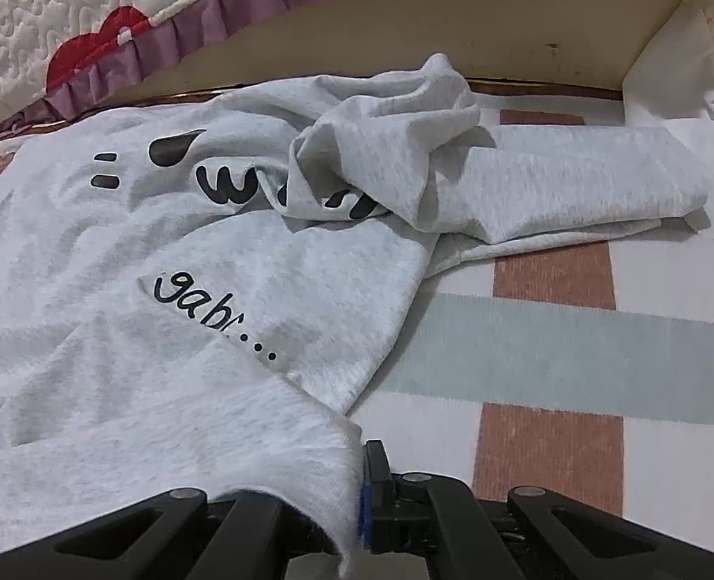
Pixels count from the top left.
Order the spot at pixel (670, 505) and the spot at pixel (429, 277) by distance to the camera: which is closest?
spot at pixel (670, 505)
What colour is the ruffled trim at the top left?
The ruffled trim is a dusty purple.
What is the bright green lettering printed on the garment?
The lettering is black, not green.
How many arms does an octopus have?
Eight arms
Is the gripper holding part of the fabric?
Yes, a fold of the fabric is caught between its jaws.
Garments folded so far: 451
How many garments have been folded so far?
451 garments
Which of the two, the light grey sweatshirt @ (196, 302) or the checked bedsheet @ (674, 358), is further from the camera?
light grey sweatshirt
